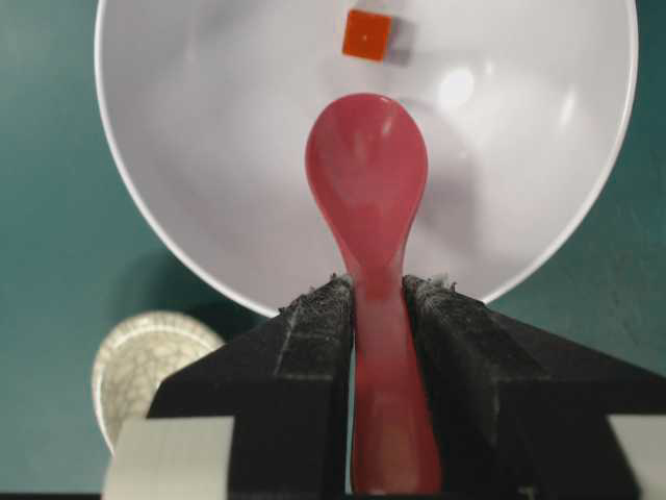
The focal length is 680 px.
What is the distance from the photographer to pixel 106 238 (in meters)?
0.288

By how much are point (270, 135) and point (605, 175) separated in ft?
0.391

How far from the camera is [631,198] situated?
26.1cm

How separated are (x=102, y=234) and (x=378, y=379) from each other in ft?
0.628

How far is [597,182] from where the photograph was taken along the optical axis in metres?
0.191

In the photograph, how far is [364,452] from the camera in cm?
12.2

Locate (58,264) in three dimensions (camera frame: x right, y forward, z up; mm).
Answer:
(-117, 293, -2)

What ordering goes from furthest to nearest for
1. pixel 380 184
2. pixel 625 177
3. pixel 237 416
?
1. pixel 625 177
2. pixel 380 184
3. pixel 237 416

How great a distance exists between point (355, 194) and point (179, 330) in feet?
0.405

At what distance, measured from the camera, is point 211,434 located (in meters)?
0.075

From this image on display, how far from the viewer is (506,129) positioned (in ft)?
0.758

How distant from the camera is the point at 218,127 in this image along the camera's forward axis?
9.54 inches

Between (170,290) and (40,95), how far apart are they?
3.78 inches

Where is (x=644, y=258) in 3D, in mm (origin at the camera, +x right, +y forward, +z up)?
(124, 266, 0)

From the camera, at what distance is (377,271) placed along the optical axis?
0.516ft

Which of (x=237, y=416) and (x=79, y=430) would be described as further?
(x=79, y=430)

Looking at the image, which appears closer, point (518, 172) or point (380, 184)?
point (380, 184)

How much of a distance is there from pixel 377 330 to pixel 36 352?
216 mm

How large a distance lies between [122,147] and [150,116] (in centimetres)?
1.8

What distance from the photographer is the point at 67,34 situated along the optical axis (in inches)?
10.65

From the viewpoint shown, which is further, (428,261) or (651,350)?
(651,350)

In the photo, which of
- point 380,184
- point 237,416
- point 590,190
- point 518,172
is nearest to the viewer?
point 237,416

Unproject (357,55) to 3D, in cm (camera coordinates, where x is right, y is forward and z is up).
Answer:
(1.0, 24.5, 7.4)
